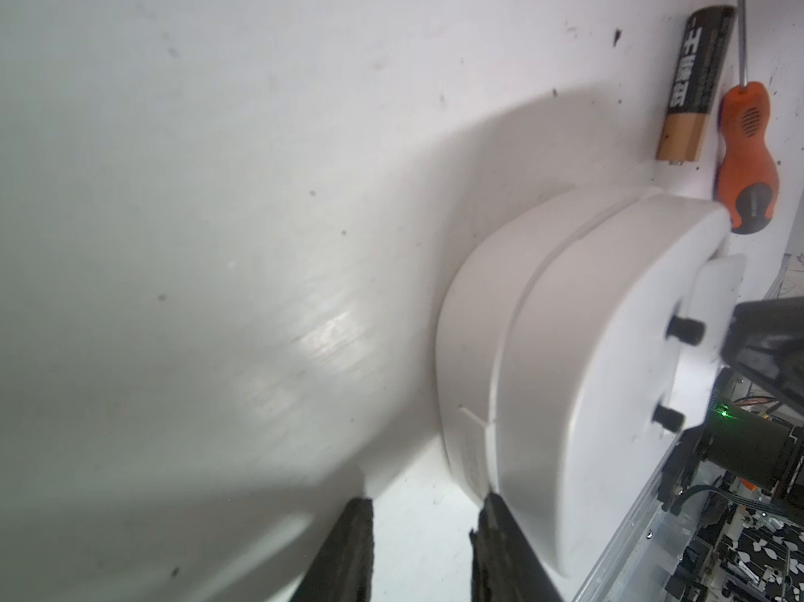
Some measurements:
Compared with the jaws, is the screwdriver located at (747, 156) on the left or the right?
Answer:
right
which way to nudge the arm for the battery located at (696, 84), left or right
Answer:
right
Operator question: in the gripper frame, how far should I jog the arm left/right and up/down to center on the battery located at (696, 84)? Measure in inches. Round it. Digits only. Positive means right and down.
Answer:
(4, -4)
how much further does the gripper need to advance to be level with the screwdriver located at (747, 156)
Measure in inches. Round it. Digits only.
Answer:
6
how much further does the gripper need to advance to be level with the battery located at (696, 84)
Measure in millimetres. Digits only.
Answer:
92
